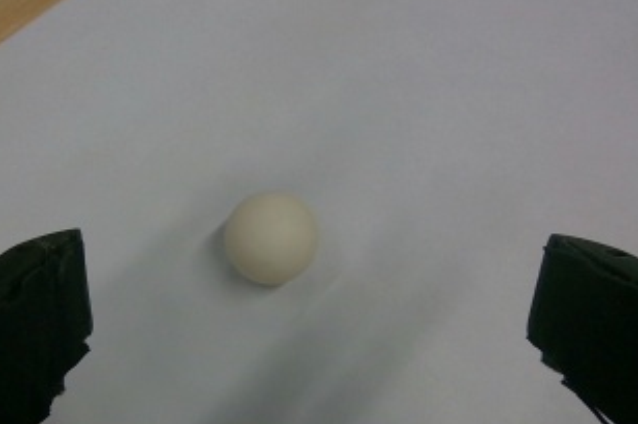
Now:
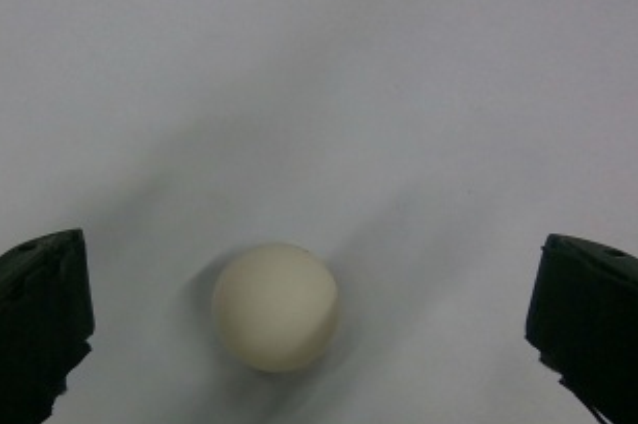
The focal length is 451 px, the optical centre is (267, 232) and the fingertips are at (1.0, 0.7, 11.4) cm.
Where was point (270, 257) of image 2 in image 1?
[266, 199]
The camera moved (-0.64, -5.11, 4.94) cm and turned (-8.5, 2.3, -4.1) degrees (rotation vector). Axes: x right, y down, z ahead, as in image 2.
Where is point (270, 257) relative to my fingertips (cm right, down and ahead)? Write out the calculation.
In image 1: (266, 199)
Lens distortion: small
Corrected for the turn = (266, 199) rotated by (8.5, -2.3, 4.1) degrees = (252, 130)
Disparity in y = 130 - 257 = -127 px
Pixels from centre = 130 - 232 = -102 px
Depth = (focal length * move down - pixels from centre * move ahead) / disparity = (451 * (-5.11) - (-102) * 4.94) / (-127) = (-2304.61 - (-503.88)) / (-127) = -1800.73 / (-127) = 14.2 cm
Right of the camera = (x - centre x) * depth / focal length = (270 - 267) * 14.2 / 451 = 0.1 cm
Down from the camera = (y - centre y) * depth / focal length = (257 - 232) * 14.2 / 451 = 0.8 cm
From the fingertips = (right, down, depth) - fingertips = (0.1, 0.8, 14.2) - (1.0, 0.7, 11.4) = (-0.9, 0.1, 2.8) cm
Between the fingers? no
